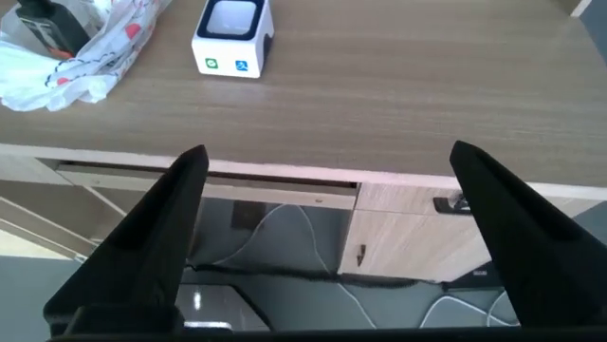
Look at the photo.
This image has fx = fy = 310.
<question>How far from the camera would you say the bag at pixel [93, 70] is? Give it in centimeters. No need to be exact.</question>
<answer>42</answer>
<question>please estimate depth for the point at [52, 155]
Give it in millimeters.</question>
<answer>420</answer>
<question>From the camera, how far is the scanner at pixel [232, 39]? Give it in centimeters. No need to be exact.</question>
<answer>43</answer>
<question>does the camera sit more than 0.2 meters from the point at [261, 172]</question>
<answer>Yes.</answer>
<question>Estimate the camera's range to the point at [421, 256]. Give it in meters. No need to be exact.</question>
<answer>0.70</answer>
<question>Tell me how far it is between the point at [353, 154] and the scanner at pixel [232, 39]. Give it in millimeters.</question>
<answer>229</answer>
